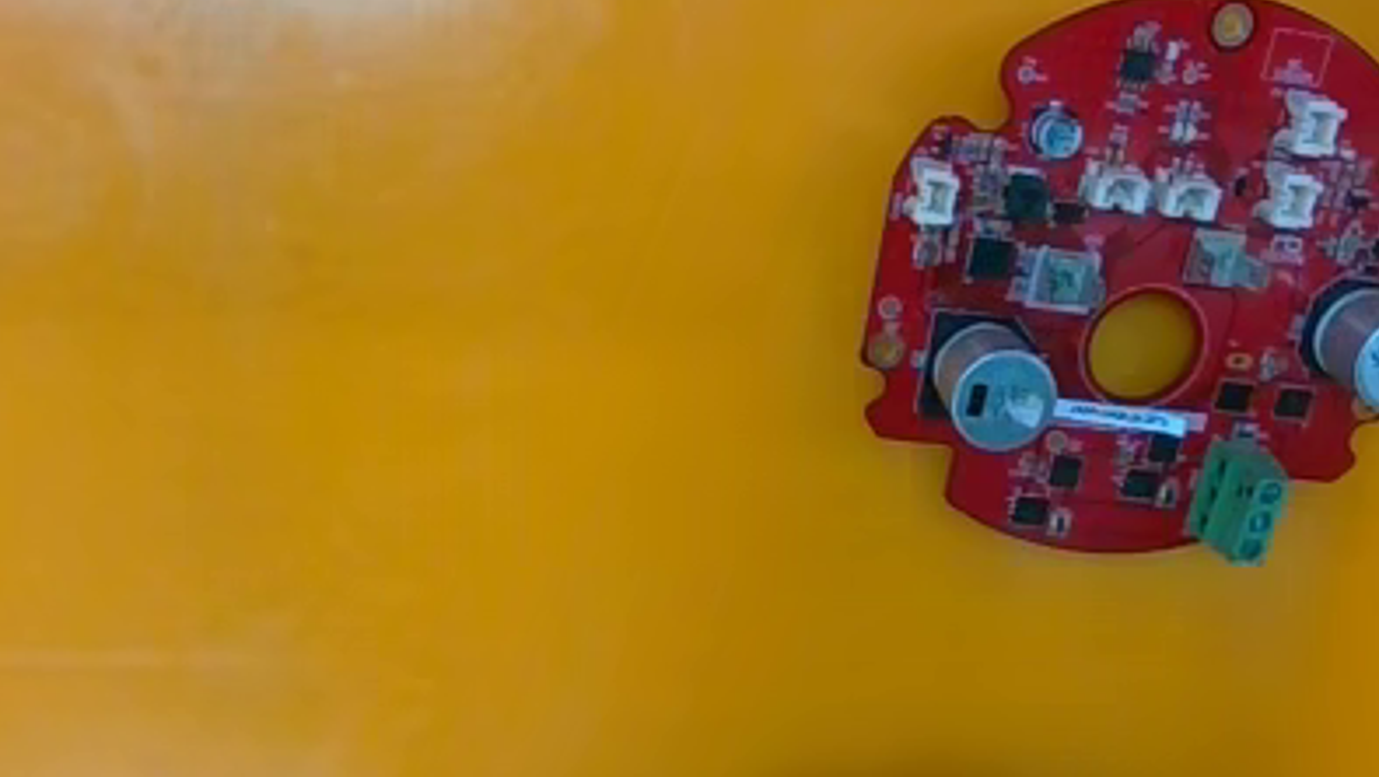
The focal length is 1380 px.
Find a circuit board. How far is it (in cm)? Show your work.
Location: (1240, 166)
Edges: (1008, 532), (1290, 7)
Apparent span = √((1290 - 1008)² + (532 - 7)²) = 596 px
True span ≈ 9.0 cm
Depth = focal length × true span / apparent span = 1380 × 9.0 / 596 = 20.8 cm
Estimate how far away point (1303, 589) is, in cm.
24.6
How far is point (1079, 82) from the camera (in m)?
0.201
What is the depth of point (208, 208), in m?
0.207
